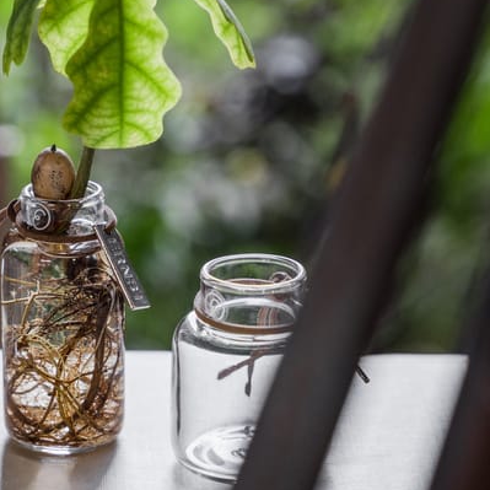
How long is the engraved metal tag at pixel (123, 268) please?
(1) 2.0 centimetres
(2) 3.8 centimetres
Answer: 2
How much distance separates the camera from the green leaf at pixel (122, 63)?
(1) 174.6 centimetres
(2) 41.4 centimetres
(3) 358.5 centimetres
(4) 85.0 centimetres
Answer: 4
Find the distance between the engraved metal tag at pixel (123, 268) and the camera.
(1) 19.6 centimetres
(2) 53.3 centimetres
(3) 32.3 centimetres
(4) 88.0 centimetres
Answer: 4
